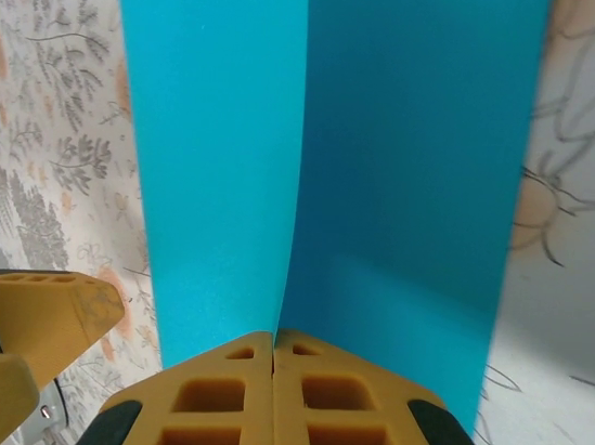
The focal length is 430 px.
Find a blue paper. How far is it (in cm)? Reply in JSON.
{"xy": [425, 46], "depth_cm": 8.7}
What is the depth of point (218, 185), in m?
0.142
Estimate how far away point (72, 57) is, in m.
0.225
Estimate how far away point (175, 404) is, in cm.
6.5
